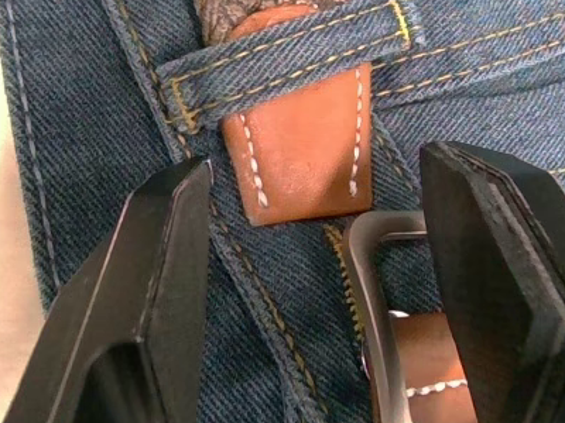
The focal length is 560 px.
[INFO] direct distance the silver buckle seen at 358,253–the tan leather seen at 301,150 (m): 0.021
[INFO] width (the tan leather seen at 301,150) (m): 0.025
